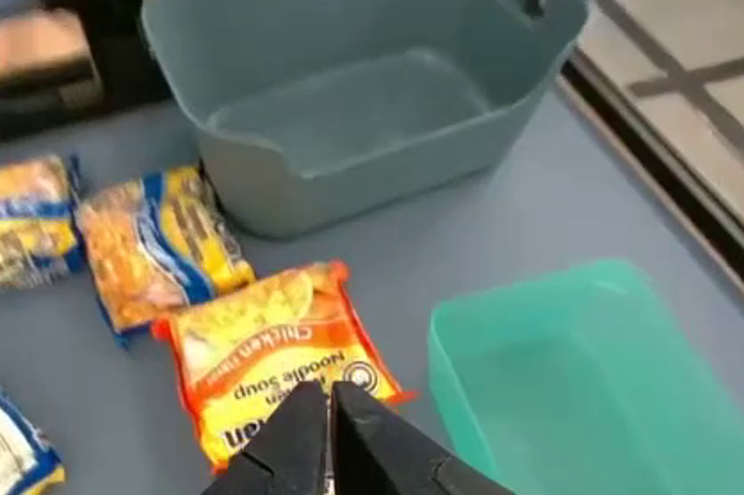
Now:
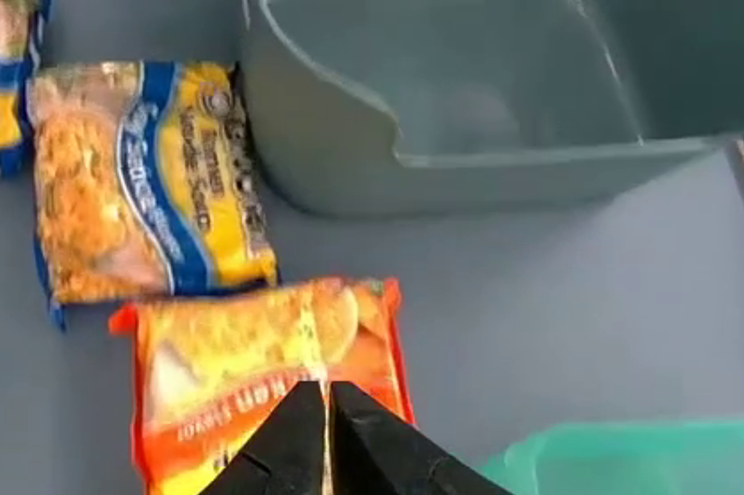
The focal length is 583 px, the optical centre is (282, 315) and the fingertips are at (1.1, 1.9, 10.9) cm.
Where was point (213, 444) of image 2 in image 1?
[231, 381]
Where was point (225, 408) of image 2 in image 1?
[234, 358]
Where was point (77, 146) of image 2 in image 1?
[111, 235]
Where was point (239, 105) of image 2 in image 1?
[207, 185]
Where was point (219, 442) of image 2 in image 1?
[235, 379]
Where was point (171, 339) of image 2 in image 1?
[191, 328]
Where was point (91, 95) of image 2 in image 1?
[113, 204]
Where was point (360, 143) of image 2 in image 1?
[270, 175]
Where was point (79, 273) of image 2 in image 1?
[126, 306]
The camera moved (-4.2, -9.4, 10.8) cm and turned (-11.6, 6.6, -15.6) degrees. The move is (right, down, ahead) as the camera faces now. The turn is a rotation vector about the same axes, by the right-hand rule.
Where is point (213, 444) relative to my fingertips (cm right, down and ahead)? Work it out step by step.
Same point in image 1: (231, 381)
Lens distortion: small
With the camera's turn undone = (231, 381) rotated by (11.6, -6.6, 15.6) degrees = (163, 238)
Parallax in y = 238 - 444 = -206 px
Pixels from centre = 238 - 315 = -77 px
Depth = (focal length × move down - pixels from centre × move ahead) / parallax = (583 × (-9.4) - (-77) × 10.8) / (-206) = (-5480.2 - (-831.6)) / (-206) = -4648.6 / (-206) = 22.6 cm
Right of the camera = (x - centre x) × depth / focal length = (213 - 282) × 22.6 / 583 = -2.7 cm
Down from the camera = (y - centre y) × depth / focal length = (444 - 315) × 22.6 / 583 = 5.0 cm
From the fingertips = (right, down, depth) - fingertips = (-2.7, 5.0, 22.6) - (1.1, 1.9, 10.9) = (-3.8, 3.1, 11.7) cm
Between the fingers? no
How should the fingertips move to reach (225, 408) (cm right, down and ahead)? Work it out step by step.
Same point in image 1: (234, 358)
Lens distortion: small
With the camera's turn undone = (234, 358) rotated by (11.6, -6.6, 15.6) degrees = (172, 216)
Parallax in y = 216 - 408 = -192 px
Pixels from centre = 216 - 315 = -99 px
Depth = (focal length × move down - pixels from centre × move ahead) / parallax = (583 × (-9.4) - (-99) × 10.8) / (-192) = (-5480.2 - (-1069.2)) / (-192) = -4411 / (-192) = 23.0 cm
Right of the camera = (x - centre x) × depth / focal length = (225 - 282) × 23.0 / 583 = -2.2 cm
Down from the camera = (y - centre y) × depth / focal length = (408 - 315) × 23.0 / 583 = 3.7 cm
From the fingertips = (right, down, depth) - fingertips = (-2.2, 3.7, 23.0) - (1.1, 1.9, 10.9) = (-3.3, 1.8, 12.1) cm
Between the fingers? no
